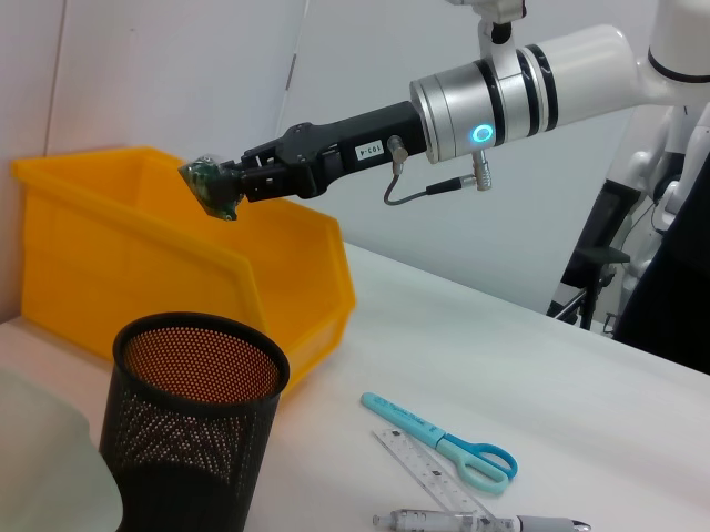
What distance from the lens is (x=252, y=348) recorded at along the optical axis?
354 millimetres

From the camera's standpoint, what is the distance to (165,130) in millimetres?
612

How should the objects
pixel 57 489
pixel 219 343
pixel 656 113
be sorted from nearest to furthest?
pixel 57 489, pixel 219 343, pixel 656 113

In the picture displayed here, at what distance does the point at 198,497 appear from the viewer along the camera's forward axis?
308 millimetres

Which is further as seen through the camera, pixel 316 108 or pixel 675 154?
pixel 675 154

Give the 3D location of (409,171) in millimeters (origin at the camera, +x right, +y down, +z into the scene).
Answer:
(78, -120, 831)

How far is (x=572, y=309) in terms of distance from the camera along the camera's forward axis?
66.67 inches

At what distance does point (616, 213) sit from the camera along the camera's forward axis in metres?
1.72

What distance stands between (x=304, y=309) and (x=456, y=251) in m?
0.37

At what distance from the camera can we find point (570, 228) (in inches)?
32.19

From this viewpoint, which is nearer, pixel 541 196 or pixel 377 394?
pixel 377 394

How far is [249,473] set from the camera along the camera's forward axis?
32.5 cm

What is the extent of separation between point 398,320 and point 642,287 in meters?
0.67

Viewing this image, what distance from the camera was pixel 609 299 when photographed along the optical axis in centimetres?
210.2

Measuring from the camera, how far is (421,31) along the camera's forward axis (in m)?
0.78

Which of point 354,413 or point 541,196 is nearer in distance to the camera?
point 354,413

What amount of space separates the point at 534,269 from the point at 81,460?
646 millimetres

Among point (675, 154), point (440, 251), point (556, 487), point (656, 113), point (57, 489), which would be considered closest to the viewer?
point (57, 489)

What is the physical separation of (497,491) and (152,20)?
1.427 feet

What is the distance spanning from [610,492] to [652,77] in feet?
0.96

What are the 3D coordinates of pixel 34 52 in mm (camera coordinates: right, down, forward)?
(-198, -137, 433)

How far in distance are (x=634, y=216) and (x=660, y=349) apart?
891 millimetres

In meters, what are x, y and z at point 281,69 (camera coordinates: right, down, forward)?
(-0.077, -0.234, 0.796)
